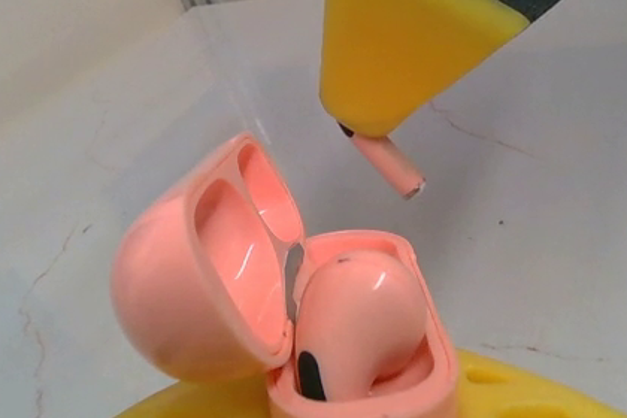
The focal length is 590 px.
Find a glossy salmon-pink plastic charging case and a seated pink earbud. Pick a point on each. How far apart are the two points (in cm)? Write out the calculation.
Glossy salmon-pink plastic charging case: at (199, 264), depth ≈ 5.4 cm
Seated pink earbud: at (362, 320), depth ≈ 6.3 cm
Gap in the image plane ≈ 1.7 cm
Depth gap = 6.3 − 5.4 = 0.9 cm
Distance = √(gap in the image plane² + depth gap²) = √(1.7² + 0.9²) = 1.9 cm
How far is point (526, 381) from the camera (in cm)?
7.5
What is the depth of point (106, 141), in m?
0.48
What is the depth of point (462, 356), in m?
0.08
